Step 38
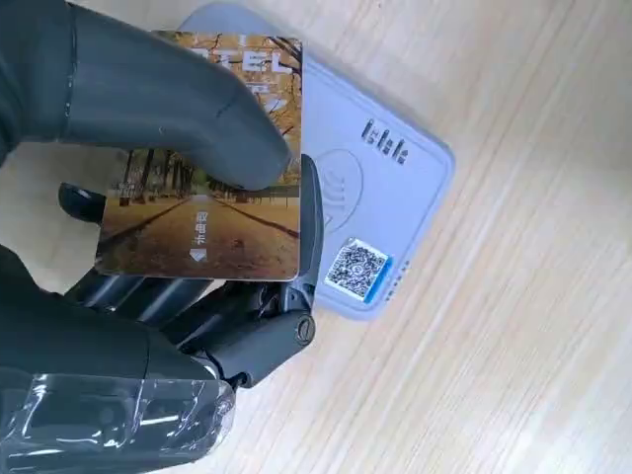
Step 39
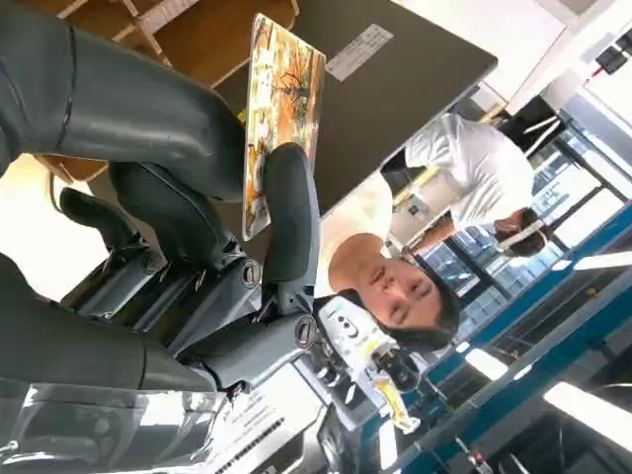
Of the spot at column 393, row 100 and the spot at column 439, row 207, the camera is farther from the spot at column 439, row 207.
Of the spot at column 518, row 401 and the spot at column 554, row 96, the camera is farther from the spot at column 518, row 401.
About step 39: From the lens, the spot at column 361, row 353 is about 2.150 m away.
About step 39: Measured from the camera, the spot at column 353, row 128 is 0.378 m away.
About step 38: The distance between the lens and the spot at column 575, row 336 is 0.266 m.
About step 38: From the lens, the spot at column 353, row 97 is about 0.161 m away.
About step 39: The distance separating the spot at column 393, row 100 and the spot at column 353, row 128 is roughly 0.042 m.
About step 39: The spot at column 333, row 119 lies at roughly 0.388 m from the camera.
